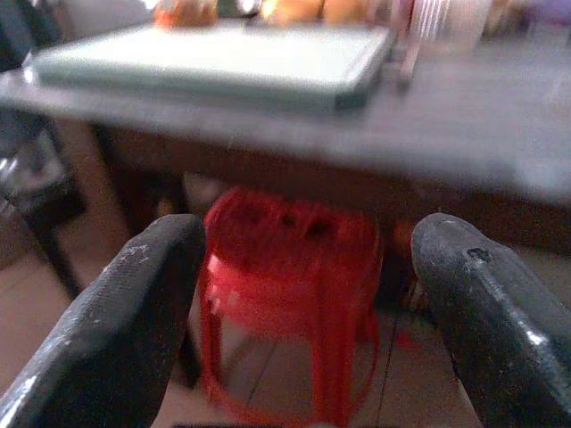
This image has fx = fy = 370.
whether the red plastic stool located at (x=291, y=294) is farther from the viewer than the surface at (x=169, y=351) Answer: yes
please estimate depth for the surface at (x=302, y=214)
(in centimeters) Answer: 58 centimeters or so.
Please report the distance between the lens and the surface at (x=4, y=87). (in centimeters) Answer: 38 centimeters or so.
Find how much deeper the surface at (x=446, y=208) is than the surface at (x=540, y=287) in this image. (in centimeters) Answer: The surface at (x=446, y=208) is farther by 21 centimeters.
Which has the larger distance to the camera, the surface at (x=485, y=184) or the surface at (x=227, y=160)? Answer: The surface at (x=227, y=160) sits farther back.
